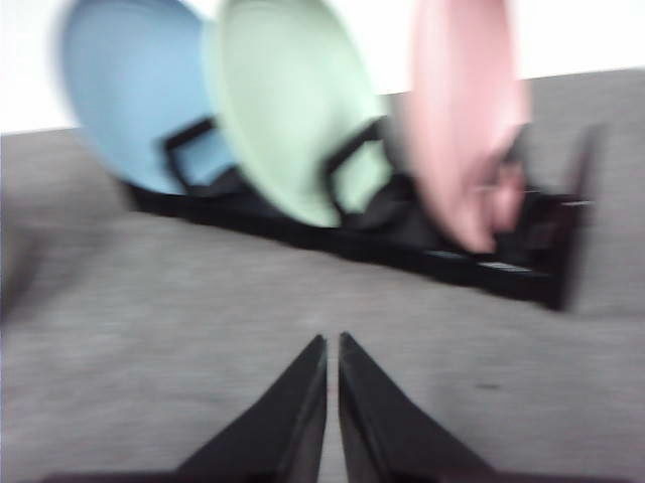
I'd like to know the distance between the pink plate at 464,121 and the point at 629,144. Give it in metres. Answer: About 0.256 meters
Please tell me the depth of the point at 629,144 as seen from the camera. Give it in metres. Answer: About 0.466 meters
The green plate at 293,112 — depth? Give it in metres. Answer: About 0.369 meters
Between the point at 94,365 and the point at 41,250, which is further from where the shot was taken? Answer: The point at 41,250
